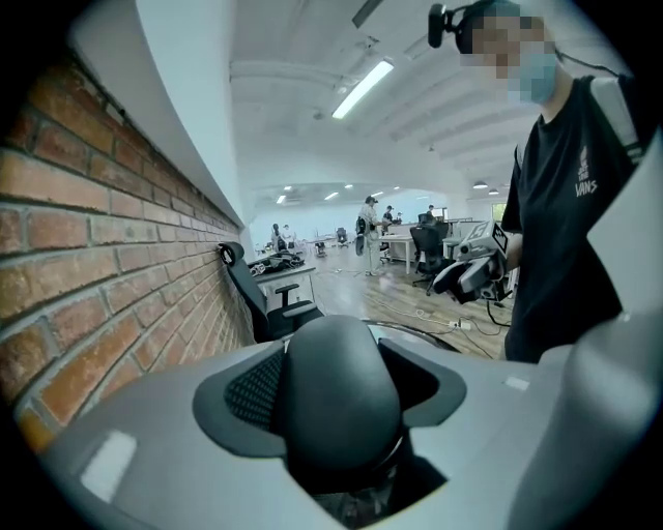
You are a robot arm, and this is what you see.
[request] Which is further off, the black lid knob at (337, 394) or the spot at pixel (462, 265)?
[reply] The spot at pixel (462, 265)
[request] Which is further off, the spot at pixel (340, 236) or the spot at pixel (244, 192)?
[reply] The spot at pixel (340, 236)
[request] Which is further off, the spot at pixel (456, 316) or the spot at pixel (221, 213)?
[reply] The spot at pixel (456, 316)
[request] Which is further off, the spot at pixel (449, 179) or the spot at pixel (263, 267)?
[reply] The spot at pixel (449, 179)
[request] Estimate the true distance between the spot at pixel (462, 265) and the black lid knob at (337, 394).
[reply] About 1.2 ft
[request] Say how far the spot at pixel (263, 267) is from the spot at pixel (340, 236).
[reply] About 14.2 ft
